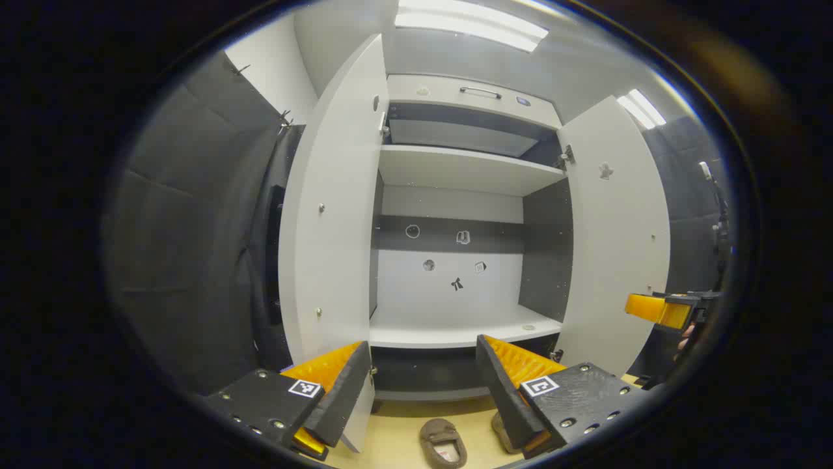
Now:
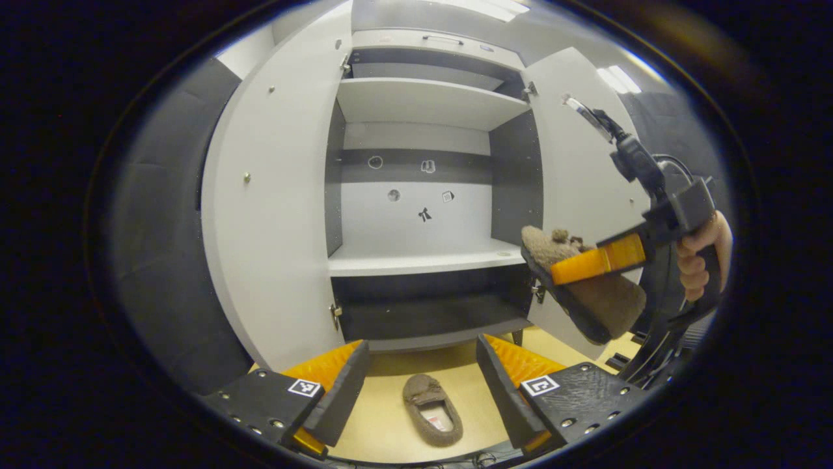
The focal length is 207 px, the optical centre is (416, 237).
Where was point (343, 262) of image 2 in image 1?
[380, 332]
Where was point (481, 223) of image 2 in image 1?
[510, 294]
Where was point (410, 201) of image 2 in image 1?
[444, 272]
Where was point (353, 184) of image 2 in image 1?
[390, 252]
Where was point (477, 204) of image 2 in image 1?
[507, 275]
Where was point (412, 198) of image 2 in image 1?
[446, 269]
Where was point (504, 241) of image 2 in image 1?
[531, 309]
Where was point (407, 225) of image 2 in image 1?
[440, 297]
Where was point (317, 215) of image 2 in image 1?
[362, 299]
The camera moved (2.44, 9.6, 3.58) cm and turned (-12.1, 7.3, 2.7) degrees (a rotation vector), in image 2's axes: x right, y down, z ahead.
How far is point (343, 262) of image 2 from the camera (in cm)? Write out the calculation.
Same point in image 1: (380, 332)
Lens distortion: too large to triangulate
Estimated depth ≈ 38.9 cm
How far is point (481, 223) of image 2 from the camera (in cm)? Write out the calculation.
Same point in image 1: (510, 294)
Lens distortion: too large to triangulate
Estimated depth ≈ 63.0 cm
